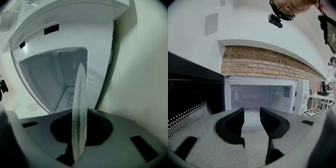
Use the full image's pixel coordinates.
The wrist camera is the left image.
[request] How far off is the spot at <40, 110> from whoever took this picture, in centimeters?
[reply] 51.7 centimeters
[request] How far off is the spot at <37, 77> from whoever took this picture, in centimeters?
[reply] 13.2 centimeters
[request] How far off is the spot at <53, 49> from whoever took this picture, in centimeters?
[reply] 5.8 centimeters
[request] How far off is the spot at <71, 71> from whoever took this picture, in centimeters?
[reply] 34.3 centimeters
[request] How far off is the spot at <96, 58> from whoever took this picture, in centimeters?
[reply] 6.5 centimeters
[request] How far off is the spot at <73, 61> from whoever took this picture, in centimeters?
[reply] 29.9 centimeters
